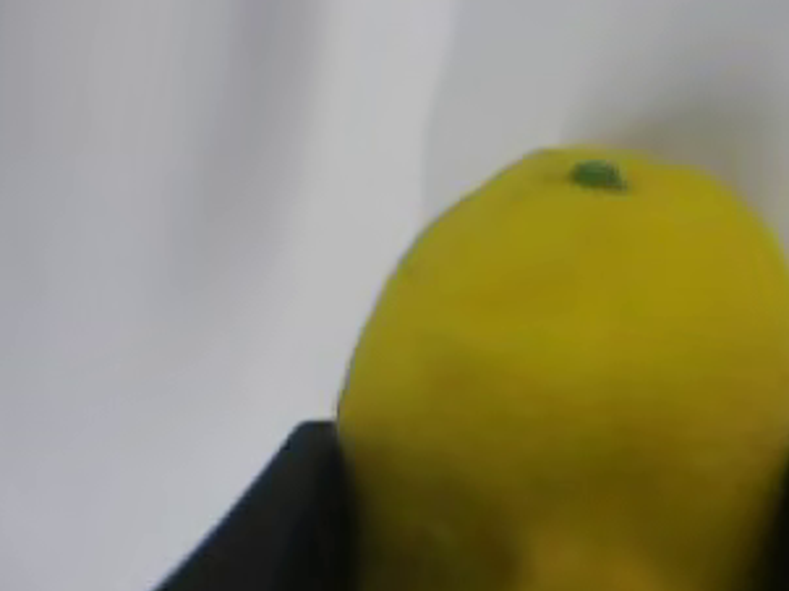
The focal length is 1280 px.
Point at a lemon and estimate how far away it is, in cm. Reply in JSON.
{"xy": [583, 370], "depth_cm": 10.0}
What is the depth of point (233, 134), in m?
0.153
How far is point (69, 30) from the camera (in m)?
0.157
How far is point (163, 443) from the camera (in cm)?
16.8
